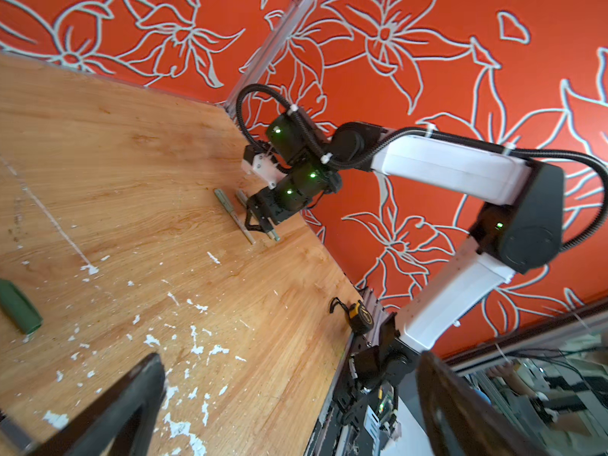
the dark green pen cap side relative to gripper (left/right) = left
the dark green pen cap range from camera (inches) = 9.5
